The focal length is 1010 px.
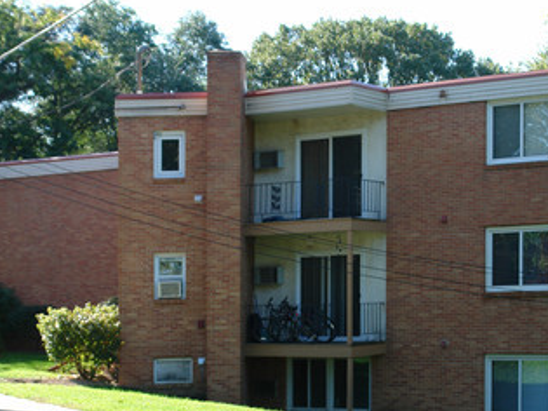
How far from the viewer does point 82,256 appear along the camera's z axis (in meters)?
31.4

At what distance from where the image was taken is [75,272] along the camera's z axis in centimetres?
3156

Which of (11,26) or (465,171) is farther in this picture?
(11,26)

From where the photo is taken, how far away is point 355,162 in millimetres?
22616

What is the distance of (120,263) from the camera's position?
79.0 feet

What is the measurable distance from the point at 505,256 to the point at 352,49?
3510cm

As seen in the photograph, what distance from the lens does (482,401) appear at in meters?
20.4

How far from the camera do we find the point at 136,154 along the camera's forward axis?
24.1m

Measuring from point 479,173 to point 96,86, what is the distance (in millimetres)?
25534

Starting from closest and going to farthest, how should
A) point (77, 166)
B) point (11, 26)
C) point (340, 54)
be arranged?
1. point (77, 166)
2. point (11, 26)
3. point (340, 54)

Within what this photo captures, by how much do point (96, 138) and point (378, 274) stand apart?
32.2m

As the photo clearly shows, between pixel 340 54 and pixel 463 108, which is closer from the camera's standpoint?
pixel 463 108

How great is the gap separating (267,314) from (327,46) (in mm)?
33445

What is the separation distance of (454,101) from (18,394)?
10285 mm

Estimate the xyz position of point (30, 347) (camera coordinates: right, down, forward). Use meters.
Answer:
(-7.39, 4.34, 31.72)

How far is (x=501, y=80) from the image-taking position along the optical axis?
66.6ft

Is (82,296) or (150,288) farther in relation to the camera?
(82,296)

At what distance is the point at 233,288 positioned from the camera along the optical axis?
22515 millimetres

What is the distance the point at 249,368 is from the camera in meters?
23.3

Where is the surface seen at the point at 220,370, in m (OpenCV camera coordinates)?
(-1.18, 3.62, 22.44)

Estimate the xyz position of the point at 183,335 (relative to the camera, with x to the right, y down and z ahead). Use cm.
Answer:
(-205, 296, 2334)

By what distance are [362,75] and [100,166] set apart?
86.3 ft

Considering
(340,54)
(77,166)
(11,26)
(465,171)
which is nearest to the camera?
(465,171)
